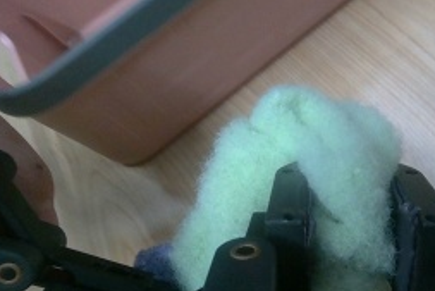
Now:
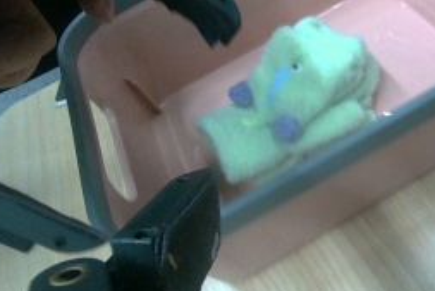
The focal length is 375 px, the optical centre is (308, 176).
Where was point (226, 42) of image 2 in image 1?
moved
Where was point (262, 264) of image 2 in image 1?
[159, 138]
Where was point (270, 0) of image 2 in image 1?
out of view
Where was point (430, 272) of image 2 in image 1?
hidden
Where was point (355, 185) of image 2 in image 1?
[216, 40]
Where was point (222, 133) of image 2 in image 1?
hidden
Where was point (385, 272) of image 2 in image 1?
hidden
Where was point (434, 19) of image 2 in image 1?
out of view
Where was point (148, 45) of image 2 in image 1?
out of view
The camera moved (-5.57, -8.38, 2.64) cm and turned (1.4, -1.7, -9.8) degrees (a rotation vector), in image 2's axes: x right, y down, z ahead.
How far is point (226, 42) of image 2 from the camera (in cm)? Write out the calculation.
Same point in image 1: it moved, so can't triangulate
Depth ≈ 15.5 cm
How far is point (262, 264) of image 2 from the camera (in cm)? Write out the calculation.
Same point in image 1: (159, 138)
Lens distortion: small
Without the rotation = (159, 138) rotated by (-1.4, 1.7, 9.8) degrees = (180, 124)
Disparity in y = 124 − 264 = -140 px
Pixels from centre = 124 − 176 = -52 px
Depth = (focal length × move down − pixels from centre × move ahead) / disparity = (375 × (-8.38) − (-52) × 2.64) / (-140) = (-3142.5 − (-137.28)) / (-140) = -3005.22 / (-140) = 21.5 cm
